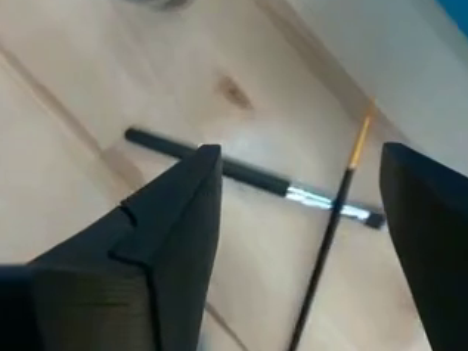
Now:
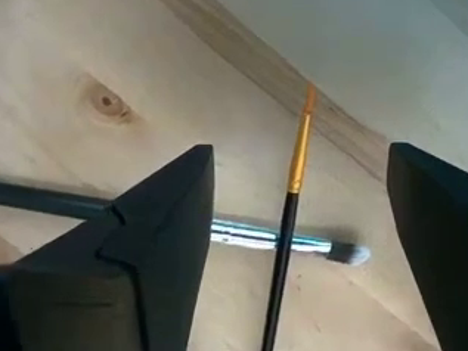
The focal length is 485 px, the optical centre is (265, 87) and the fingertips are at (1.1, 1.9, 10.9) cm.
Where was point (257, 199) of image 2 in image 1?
[323, 173]
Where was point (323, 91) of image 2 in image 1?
[377, 105]
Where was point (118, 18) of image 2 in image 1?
[251, 38]
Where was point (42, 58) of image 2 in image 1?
[198, 58]
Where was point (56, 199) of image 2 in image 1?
[187, 152]
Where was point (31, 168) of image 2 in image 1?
[174, 129]
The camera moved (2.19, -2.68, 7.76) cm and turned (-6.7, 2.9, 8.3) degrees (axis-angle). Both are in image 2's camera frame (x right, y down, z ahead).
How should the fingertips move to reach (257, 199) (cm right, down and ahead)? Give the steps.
In image 1: (323, 173)
Lens distortion: small
Corrected for the turn = (323, 173) rotated by (6.7, -2.9, -8.3) degrees = (305, 108)
Parallax in y = 108 - 199 = -91 px
Pixels from centre = 108 - 87 = 21 px
Depth = (focal length × move down - pixels from centre × move ahead) / parallax = (485 × (-2.68) - 21 × 7.76) / (-91) = (-1299.8 - 162.96) / (-91) = -1462.76 / (-91) = 16.1 cm
Right of the camera = (x - centre x) × depth / focal length = (257 - 265) × 16.1 / 485 = -0.3 cm
Down from the camera = (y - centre y) × depth / focal length = (199 - 87) × 16.1 / 485 = 3.7 cm
Offset = (right, down, depth) - fingertips = (-0.3, 3.7, 16.1) - (1.1, 1.9, 10.9) = (-1.4, 1.8, 5.2) cm
Between the fingers? no
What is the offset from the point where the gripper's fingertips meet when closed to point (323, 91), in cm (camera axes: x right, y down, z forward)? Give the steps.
In image 1: (377, 105)
Lens distortion: small
Corrected for the turn = (377, 105) rotated by (6.7, -2.9, -8.3) degrees = (349, 34)
Parallax in y = 34 - 91 = -57 px
Pixels from centre = 34 - 87 = -53 px
Depth = (focal length × move down - pixels from centre × move ahead) / parallax = (485 × (-2.68) - (-53) × 7.76) / (-57) = (-1299.8 - (-411.28)) / (-57) = -888.52 / (-57) = 15.6 cm
Right of the camera = (x - centre x) × depth / focal length = (323 - 265) × 15.6 / 485 = 1.9 cm
Down from the camera = (y - centre y) × depth / focal length = (91 - 87) × 15.6 / 485 = 0.1 cm
Offset = (right, down, depth) - fingertips = (1.9, 0.1, 15.6) - (1.1, 1.9, 10.9) = (0.8, -1.8, 4.7) cm
Between the fingers? no
